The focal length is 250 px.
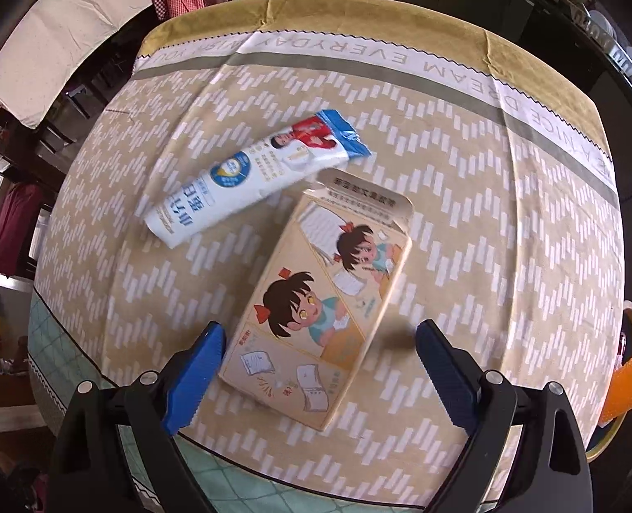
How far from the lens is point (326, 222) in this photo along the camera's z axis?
0.112 metres

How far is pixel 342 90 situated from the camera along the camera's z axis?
0.150m

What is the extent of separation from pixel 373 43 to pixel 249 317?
24.0 centimetres

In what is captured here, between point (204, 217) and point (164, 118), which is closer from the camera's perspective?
point (204, 217)

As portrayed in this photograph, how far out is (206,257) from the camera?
5.07 inches

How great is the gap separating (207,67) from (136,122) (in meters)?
0.084

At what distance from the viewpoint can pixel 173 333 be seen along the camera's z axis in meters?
0.121

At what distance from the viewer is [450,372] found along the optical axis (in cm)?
7.5

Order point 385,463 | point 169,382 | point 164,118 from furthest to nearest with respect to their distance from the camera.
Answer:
point 164,118
point 385,463
point 169,382

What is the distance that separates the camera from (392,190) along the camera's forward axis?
0.129 meters

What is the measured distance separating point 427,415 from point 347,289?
0.259 feet

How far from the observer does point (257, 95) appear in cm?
15.5

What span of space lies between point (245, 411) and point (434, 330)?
3.90 inches

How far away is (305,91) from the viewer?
152mm

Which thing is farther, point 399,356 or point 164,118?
point 164,118

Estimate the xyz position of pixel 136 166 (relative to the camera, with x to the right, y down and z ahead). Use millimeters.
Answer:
(-139, -70, 152)

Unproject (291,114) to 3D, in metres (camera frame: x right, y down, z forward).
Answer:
(-0.016, -0.093, 0.147)

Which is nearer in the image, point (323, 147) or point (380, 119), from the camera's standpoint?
point (323, 147)

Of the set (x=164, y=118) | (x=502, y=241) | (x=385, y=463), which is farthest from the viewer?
(x=164, y=118)

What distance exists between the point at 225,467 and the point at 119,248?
0.509 feet

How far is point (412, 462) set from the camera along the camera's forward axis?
0.094m

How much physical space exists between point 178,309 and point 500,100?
28.3 centimetres

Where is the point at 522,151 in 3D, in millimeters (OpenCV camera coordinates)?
(152, -79, 130)
